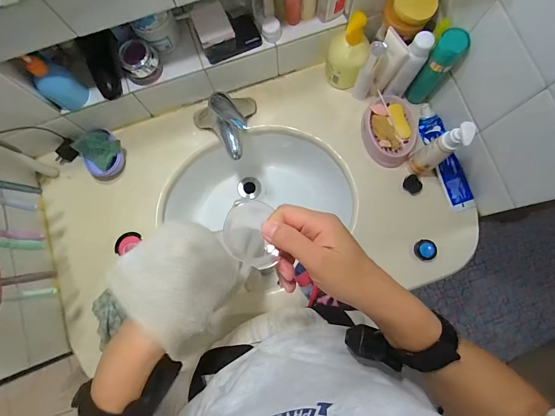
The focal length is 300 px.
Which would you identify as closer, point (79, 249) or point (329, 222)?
point (329, 222)

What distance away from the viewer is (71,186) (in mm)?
660

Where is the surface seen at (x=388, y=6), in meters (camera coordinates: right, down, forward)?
(0.202, -0.366, 0.553)

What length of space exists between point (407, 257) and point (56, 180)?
777 mm

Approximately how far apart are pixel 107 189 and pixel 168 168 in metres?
0.139

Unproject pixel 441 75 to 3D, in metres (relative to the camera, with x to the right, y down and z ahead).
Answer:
(0.316, -0.255, 0.587)

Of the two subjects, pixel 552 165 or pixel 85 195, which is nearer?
pixel 552 165

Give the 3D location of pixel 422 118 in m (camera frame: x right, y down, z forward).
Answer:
(0.312, -0.193, 0.657)

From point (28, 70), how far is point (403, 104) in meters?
0.687

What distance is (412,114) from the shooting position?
25.29 inches

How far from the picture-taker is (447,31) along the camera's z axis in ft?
1.693

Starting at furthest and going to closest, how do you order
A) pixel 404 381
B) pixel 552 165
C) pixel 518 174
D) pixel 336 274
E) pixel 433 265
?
1. pixel 433 265
2. pixel 518 174
3. pixel 552 165
4. pixel 404 381
5. pixel 336 274

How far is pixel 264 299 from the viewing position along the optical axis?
2.117 ft

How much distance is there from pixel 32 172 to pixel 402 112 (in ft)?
2.659

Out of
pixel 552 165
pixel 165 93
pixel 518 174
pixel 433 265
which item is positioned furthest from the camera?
pixel 165 93

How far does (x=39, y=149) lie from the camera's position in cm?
67.6

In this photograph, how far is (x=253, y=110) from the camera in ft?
2.263

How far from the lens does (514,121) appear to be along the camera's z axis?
553mm

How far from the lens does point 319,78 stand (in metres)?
0.685

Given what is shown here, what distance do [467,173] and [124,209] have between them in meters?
0.740

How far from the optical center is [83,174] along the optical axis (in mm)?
662

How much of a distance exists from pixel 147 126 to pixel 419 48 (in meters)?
0.577
